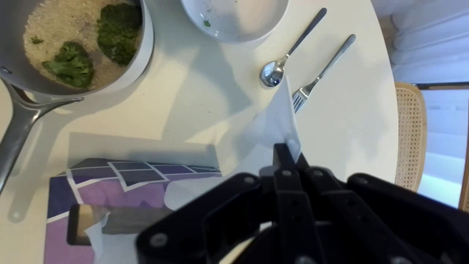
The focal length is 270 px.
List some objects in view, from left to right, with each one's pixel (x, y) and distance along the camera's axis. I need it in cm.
1. green broccoli: [73, 66]; 39.9 cm
2. purple tissue package: [98, 182]; 34.7 cm
3. green broccoli: [119, 25]; 41.3 cm
4. white bowl: [228, 21]; 45.7 cm
5. silver spoon: [271, 74]; 47.2 cm
6. silver fork: [299, 97]; 49.9 cm
7. rattan chair: [412, 119]; 92.1 cm
8. white curtain: [430, 44]; 115.9 cm
9. white curtain: [447, 110]; 112.1 cm

